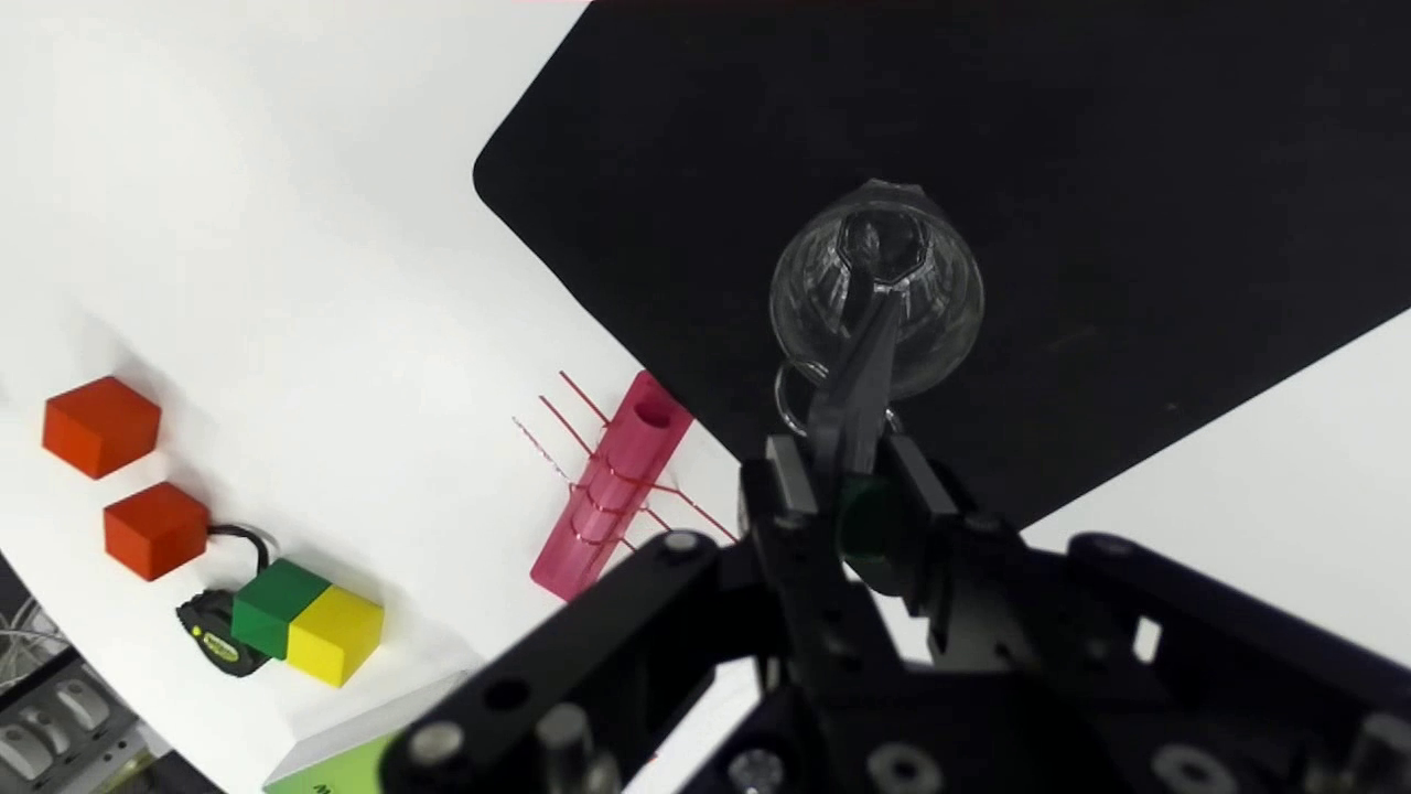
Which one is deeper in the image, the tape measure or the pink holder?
The tape measure
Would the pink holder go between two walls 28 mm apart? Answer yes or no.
No
